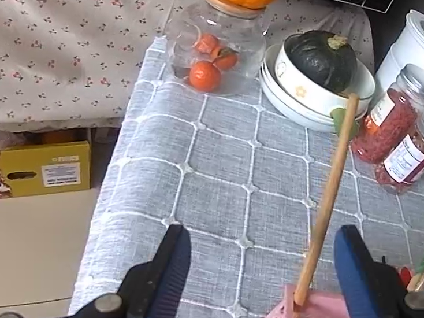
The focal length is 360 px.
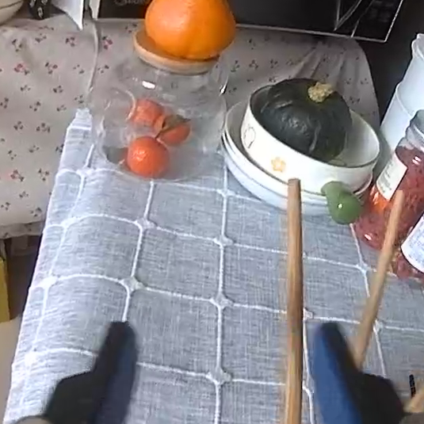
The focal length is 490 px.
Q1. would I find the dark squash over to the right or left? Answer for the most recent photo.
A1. right

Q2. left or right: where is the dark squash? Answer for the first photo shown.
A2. right

